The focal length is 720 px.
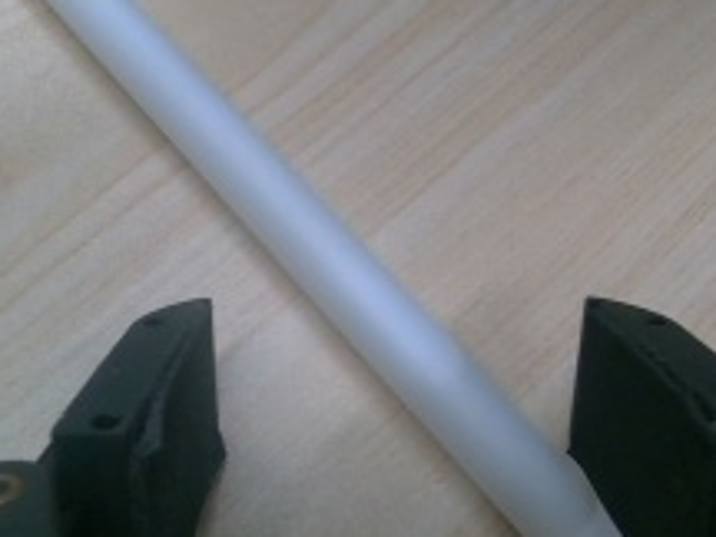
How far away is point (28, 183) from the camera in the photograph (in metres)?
0.12

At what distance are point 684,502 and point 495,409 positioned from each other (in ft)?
0.14

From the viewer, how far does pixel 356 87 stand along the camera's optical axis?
0.471 feet

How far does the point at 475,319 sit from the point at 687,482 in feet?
0.18

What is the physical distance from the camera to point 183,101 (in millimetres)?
127

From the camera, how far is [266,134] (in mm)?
136

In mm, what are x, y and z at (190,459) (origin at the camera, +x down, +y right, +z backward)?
(22, -19, -80)

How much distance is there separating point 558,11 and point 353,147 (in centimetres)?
6.1

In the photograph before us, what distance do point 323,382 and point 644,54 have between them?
10.4 cm

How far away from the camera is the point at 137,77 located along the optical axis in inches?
5.10

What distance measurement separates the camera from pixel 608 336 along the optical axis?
8.8 cm

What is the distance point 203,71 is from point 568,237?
76 millimetres

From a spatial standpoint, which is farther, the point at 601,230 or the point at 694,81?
the point at 694,81

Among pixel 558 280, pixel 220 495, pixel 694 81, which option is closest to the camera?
pixel 220 495

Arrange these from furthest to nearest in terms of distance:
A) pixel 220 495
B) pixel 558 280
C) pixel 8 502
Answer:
pixel 558 280 → pixel 220 495 → pixel 8 502

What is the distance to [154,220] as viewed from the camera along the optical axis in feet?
0.41

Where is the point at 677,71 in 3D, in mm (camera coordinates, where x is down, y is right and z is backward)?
(-42, 69, -160)

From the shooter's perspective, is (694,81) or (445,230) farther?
(694,81)

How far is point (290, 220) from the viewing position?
12.2 cm

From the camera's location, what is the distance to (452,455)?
11.2cm

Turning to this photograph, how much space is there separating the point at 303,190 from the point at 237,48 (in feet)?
0.13

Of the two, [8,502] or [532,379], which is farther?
[532,379]

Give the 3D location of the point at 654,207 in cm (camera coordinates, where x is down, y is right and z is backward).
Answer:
(-1.2, 5.7, -14.2)
